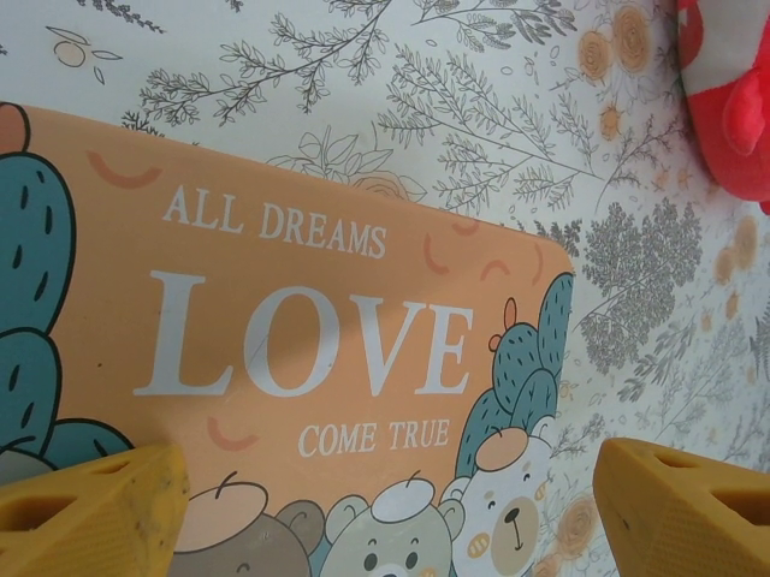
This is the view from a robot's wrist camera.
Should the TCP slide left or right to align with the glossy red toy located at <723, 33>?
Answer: Right.
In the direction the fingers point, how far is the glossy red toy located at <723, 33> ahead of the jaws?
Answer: Around 9.2 inches.
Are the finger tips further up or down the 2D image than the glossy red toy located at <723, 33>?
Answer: Down.
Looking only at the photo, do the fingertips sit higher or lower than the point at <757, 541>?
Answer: Higher.
